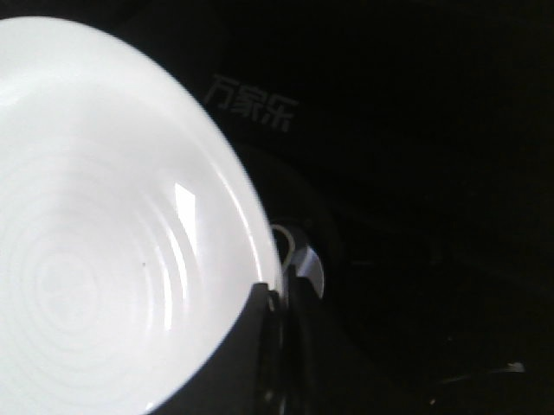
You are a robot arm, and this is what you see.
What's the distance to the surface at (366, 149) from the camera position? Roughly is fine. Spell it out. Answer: Eighteen centimetres.
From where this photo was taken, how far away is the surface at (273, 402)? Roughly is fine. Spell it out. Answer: Seven centimetres.
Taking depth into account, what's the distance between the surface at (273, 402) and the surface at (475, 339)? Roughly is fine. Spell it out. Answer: Twelve centimetres.
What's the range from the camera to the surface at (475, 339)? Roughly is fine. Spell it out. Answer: Sixteen centimetres.
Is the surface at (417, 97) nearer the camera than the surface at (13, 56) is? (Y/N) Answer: N.
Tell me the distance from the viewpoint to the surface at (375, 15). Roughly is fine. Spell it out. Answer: Eighteen centimetres.
